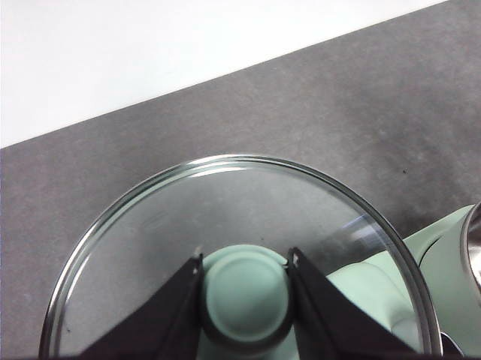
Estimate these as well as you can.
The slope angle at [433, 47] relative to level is 0 deg.
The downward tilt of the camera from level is 57 deg.
